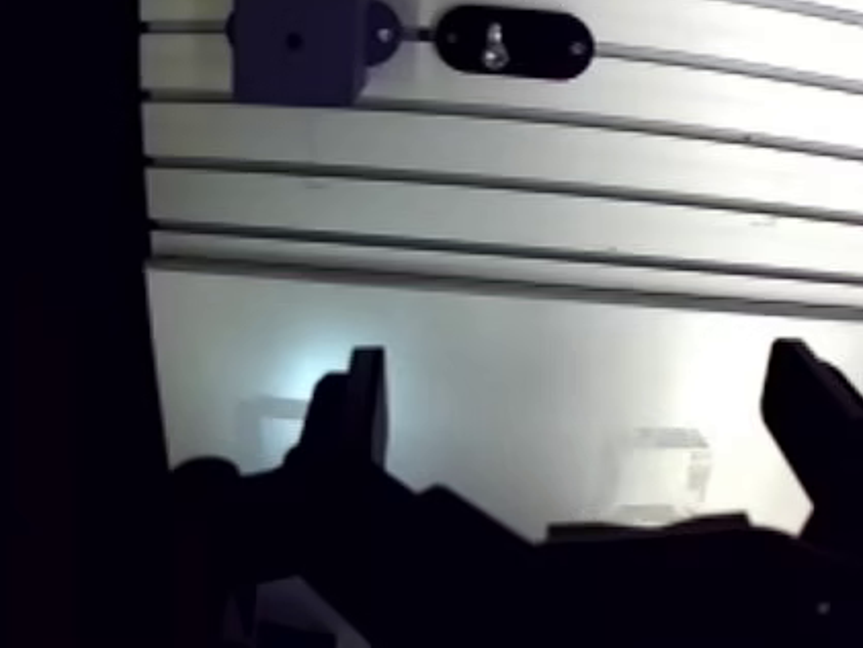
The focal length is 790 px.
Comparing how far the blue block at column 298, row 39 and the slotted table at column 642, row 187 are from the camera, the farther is the slotted table.
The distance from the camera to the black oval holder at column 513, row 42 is 0.50 metres.
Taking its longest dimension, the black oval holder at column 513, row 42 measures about 0.11 metres.
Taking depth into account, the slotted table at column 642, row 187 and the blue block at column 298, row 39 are 0.26 metres apart.
